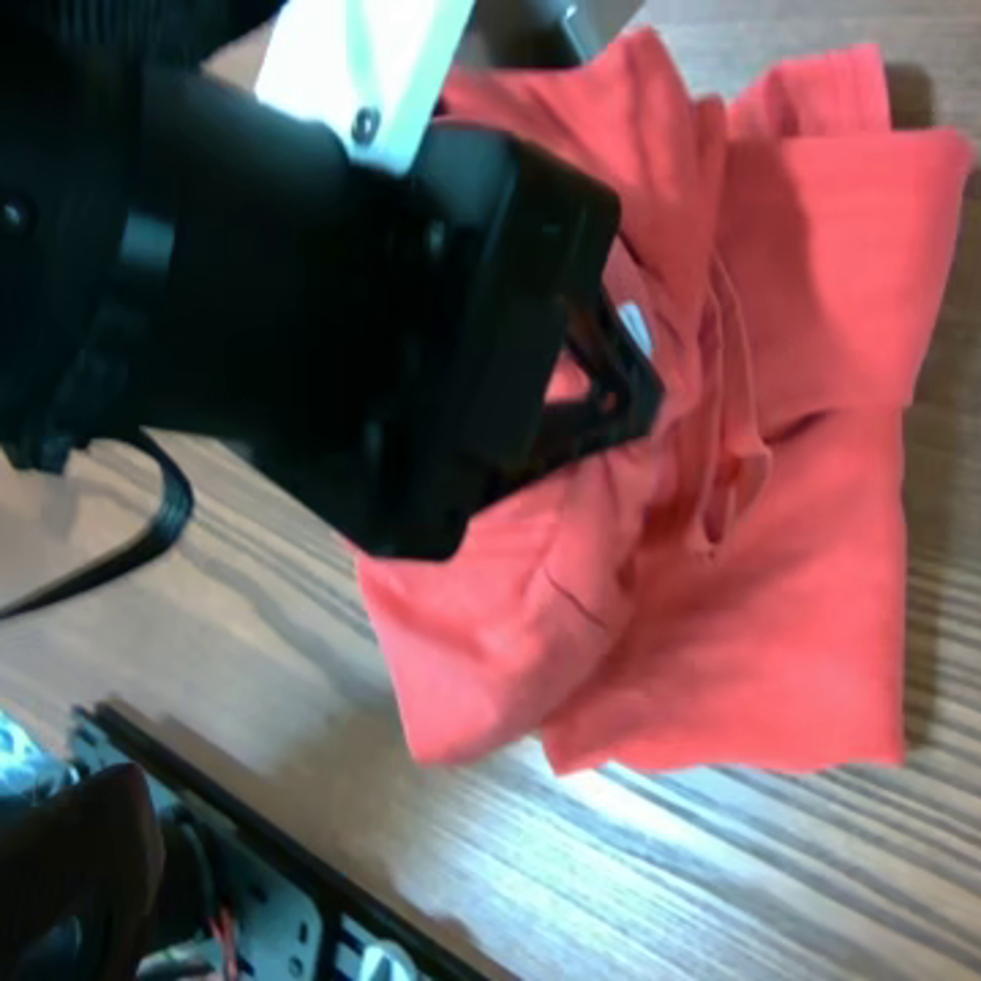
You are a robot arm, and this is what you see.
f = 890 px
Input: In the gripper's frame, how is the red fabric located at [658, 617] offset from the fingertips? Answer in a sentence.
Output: The fingertips will meet the red fabric located at [658, 617] after a gripper-frame move of 1.9 centimetres to the right, 9.4 centimetres down and 18.5 centimetres forward.
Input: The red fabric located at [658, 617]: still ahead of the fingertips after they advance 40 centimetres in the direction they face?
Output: no
